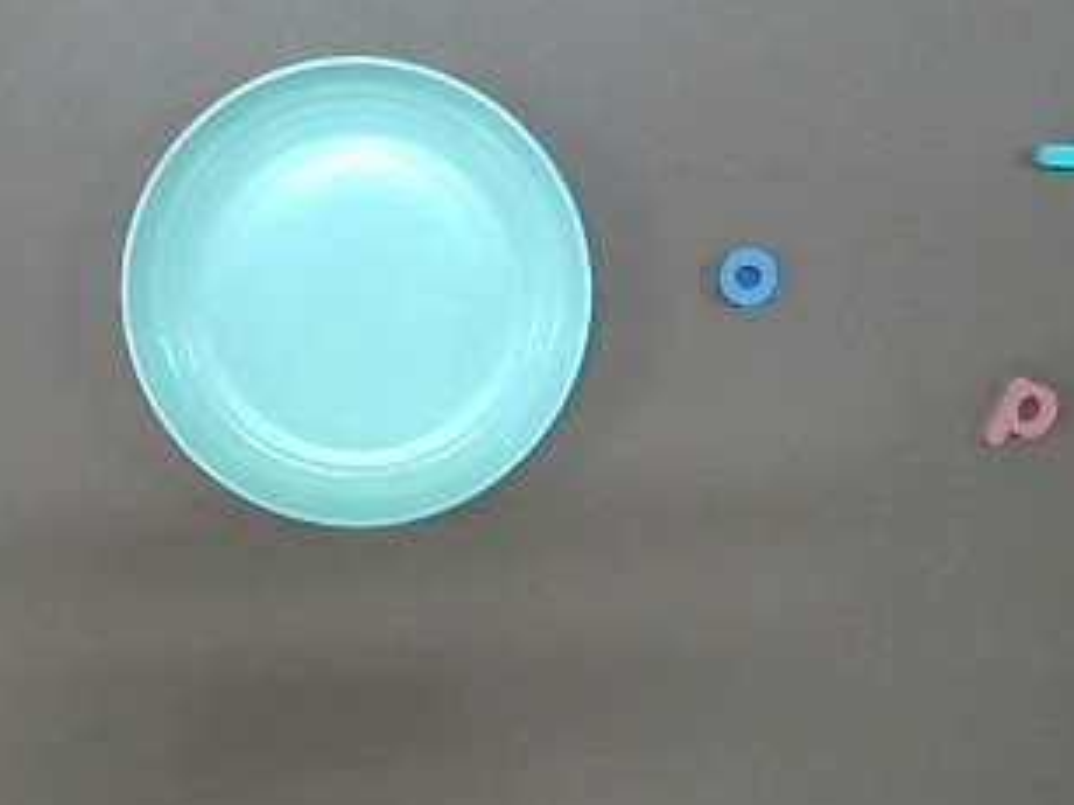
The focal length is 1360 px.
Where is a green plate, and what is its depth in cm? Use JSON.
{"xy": [355, 292], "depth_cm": 58.5}
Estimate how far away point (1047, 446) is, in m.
0.602
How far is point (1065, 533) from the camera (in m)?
0.608
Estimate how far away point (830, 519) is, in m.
0.607
